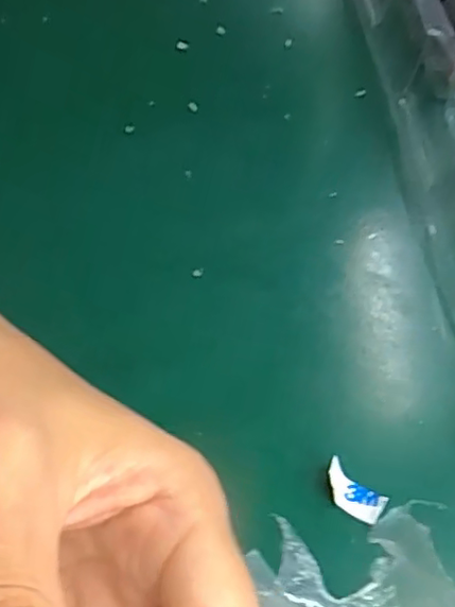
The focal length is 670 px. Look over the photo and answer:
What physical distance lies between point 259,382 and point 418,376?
0.198ft

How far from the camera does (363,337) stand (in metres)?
0.265

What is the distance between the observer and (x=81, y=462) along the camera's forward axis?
0.138m

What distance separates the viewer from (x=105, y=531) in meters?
0.149

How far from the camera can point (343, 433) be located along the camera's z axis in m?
0.240

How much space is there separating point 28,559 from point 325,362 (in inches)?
6.54

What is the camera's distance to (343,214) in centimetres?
30.7

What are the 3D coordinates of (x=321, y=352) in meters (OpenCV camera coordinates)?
(0.037, 0.021, 0.263)

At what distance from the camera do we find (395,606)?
0.534ft

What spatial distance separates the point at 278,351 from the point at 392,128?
0.420 feet

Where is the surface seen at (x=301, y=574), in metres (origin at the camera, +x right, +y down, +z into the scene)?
(0.020, 0.072, 0.167)

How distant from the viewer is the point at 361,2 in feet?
1.362

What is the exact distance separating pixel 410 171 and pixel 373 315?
75mm

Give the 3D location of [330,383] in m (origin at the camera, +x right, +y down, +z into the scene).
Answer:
(0.039, 0.032, 0.254)

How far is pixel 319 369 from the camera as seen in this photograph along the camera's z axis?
0.847ft

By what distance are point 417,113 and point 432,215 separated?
0.199 ft

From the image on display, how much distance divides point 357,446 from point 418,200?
11.7 centimetres

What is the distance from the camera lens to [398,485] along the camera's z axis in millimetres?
234
